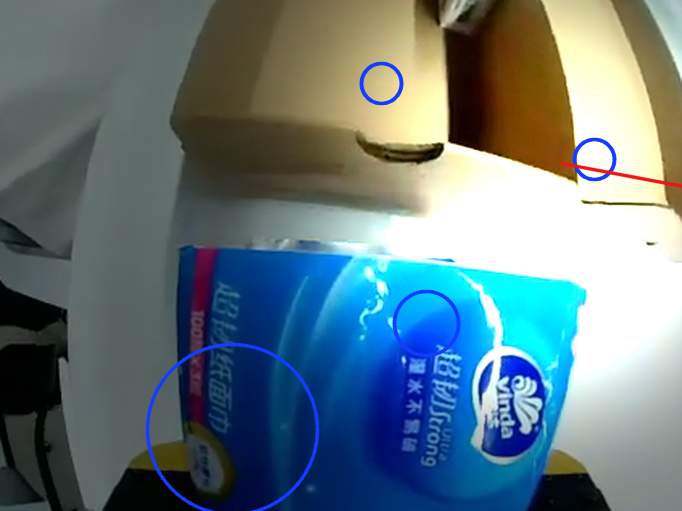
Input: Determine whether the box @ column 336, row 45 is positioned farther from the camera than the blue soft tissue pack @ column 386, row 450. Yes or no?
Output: yes
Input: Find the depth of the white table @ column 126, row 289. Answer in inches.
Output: The white table @ column 126, row 289 sits about 7.0 inches away.
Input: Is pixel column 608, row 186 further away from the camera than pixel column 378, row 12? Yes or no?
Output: no
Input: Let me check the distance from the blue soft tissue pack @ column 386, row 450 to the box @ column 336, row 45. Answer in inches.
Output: I'd say 9.3 inches.
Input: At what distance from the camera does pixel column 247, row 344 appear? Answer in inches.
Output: That's 2.3 inches.
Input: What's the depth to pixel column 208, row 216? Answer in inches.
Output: I'd say 7.4 inches.
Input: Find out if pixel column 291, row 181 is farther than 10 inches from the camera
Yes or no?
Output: no
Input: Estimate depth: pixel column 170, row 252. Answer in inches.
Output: 7.2 inches from the camera.
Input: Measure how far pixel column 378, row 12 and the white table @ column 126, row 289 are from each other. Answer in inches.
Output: I'd say 10.3 inches.
